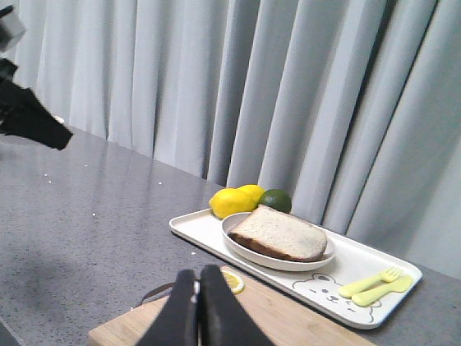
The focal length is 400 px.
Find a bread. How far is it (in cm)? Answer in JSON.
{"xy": [274, 233], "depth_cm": 64.7}
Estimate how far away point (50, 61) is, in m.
1.469
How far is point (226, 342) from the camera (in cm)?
7.5
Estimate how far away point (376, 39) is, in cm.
76.9
